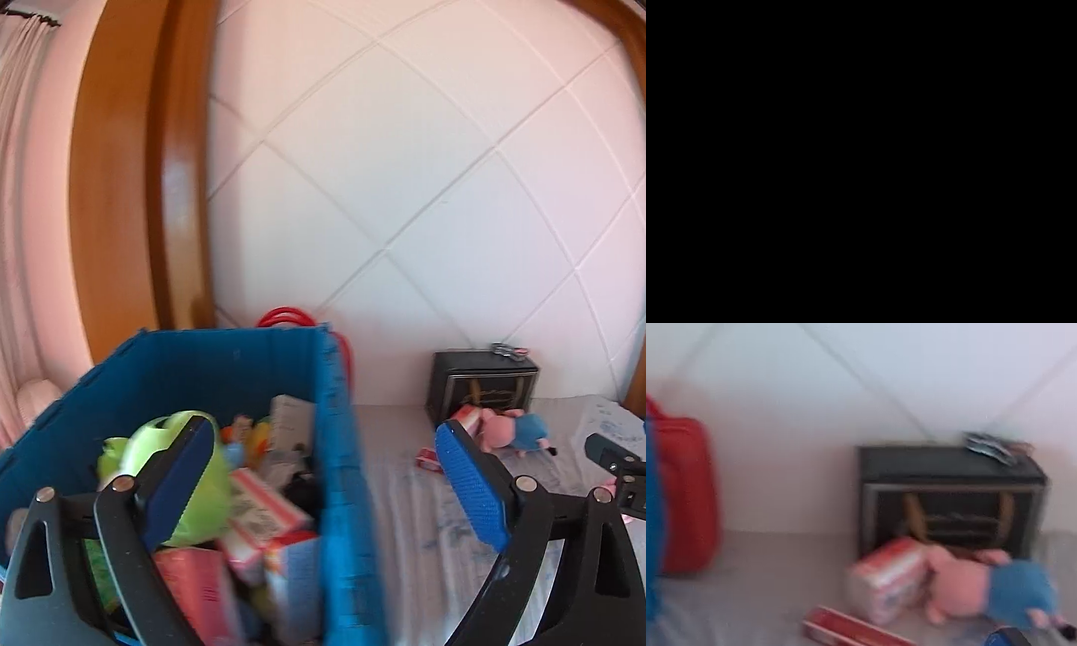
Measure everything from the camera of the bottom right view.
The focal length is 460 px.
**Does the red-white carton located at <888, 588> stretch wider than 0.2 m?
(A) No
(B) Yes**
(A)

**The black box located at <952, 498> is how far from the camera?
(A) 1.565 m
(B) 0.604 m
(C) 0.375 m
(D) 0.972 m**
(B)

